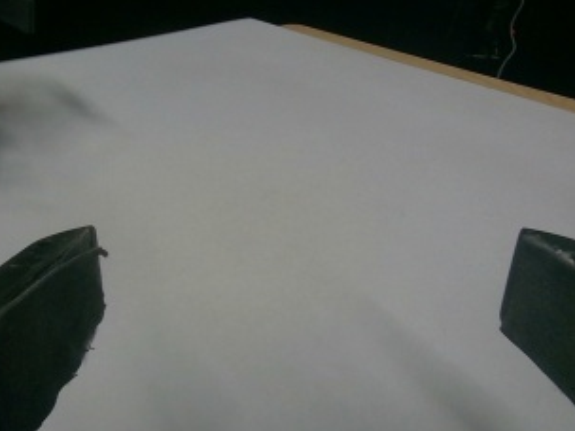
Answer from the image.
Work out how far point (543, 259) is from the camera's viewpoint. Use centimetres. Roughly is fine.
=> 8 cm
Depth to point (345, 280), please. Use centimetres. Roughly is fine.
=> 21 cm
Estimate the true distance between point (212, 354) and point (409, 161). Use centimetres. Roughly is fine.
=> 21 cm
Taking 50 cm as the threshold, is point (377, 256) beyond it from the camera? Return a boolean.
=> false
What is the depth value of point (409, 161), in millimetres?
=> 310 mm
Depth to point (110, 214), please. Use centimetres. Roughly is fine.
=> 25 cm
